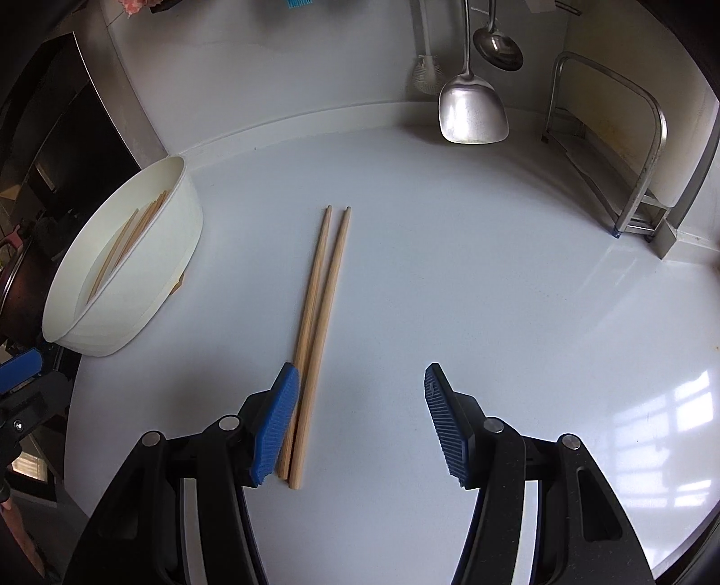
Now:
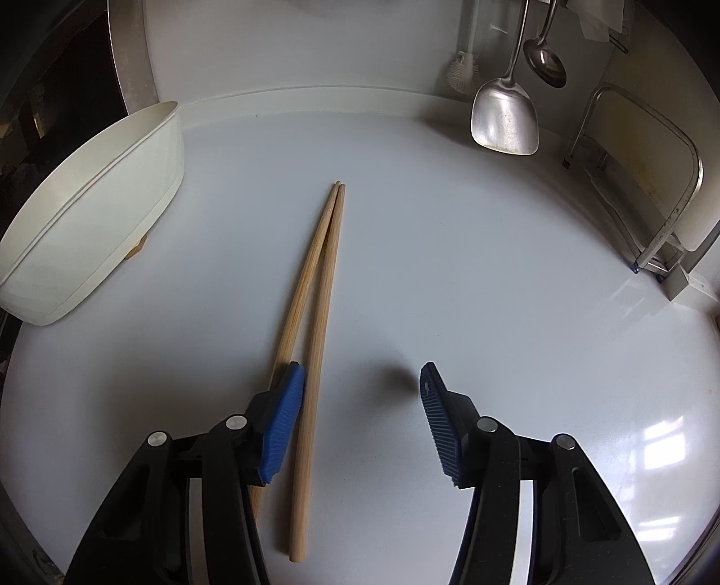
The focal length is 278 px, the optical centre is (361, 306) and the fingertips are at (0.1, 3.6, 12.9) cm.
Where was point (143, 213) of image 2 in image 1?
[179, 255]
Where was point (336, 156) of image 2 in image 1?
[330, 179]
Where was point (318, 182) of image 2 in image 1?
[317, 204]
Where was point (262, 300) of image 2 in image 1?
[282, 312]
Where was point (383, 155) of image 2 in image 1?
[368, 172]
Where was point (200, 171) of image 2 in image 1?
[218, 211]
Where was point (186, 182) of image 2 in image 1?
[207, 222]
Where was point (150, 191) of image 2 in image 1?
[181, 239]
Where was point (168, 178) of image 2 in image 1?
[193, 225]
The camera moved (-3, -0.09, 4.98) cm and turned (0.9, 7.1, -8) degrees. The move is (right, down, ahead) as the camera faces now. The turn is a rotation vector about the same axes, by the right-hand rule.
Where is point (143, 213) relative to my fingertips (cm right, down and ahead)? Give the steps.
Match in image 1: (179, 255)
Lens distortion: too large to triangulate
Depth by eye ≈ 15.2 cm
Right of the camera ≈ -16.5 cm
Down from the camera ≈ -7.1 cm
From the fingertips = (right, down, depth) - fingertips = (-16.5, -7.1, 15.2) - (0.1, 3.6, 12.9) = (-16.6, -10.7, 2.3) cm
Between the fingers? no
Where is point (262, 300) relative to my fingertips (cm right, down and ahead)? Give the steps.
Match in image 1: (282, 312)
Lens distortion: too large to triangulate
Depth by eye ≈ 14.8 cm
Right of the camera ≈ -5.5 cm
Down from the camera ≈ -0.3 cm
From the fingertips = (right, down, depth) - fingertips = (-5.5, -0.3, 14.8) - (0.1, 3.6, 12.9) = (-5.6, -3.9, 1.9) cm
Between the fingers? no
